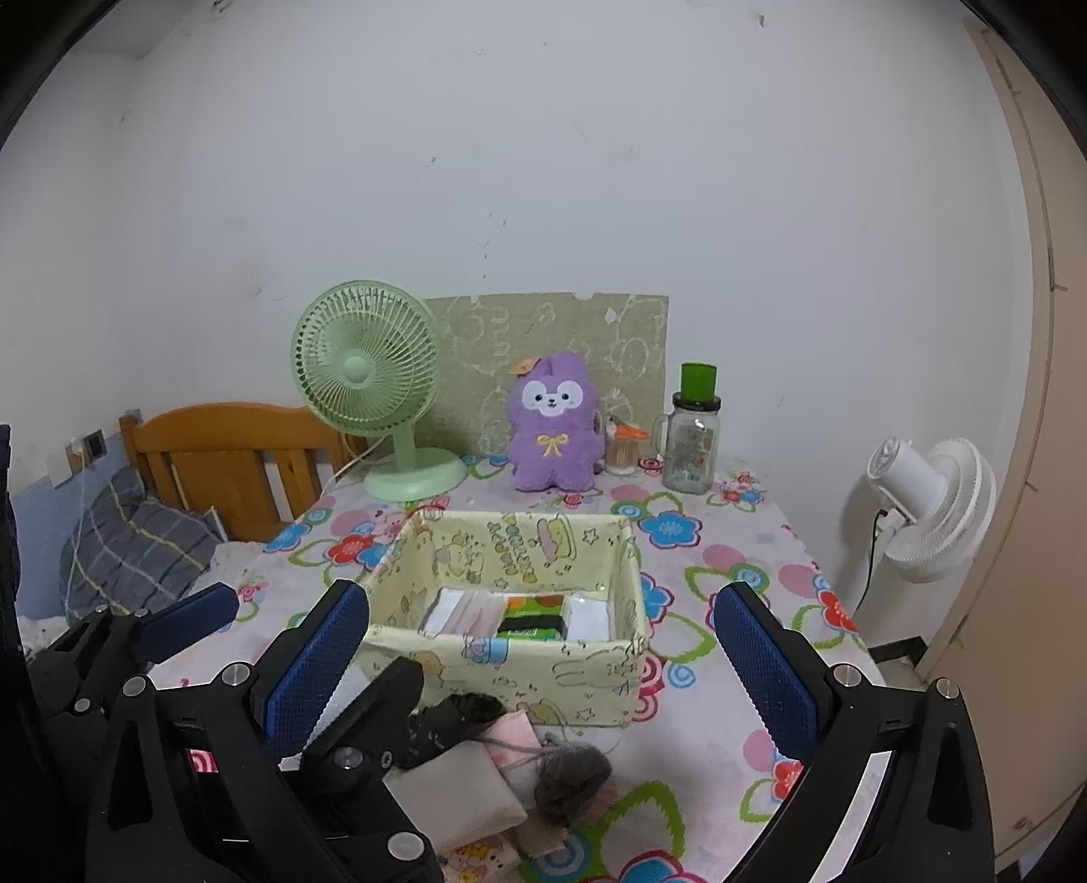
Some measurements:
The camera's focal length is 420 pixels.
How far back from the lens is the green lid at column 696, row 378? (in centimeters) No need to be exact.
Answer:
54 cm or so.
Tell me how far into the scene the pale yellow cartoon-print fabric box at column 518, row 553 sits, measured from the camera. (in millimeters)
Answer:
Roughly 374 mm.
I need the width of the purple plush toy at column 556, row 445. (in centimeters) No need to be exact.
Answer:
About 12 cm.
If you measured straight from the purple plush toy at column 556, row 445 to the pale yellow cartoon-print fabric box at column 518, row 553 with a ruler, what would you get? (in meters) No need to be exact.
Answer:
The distance is about 0.25 m.
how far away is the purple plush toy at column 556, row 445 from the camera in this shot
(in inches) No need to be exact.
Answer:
Maybe 24 in.
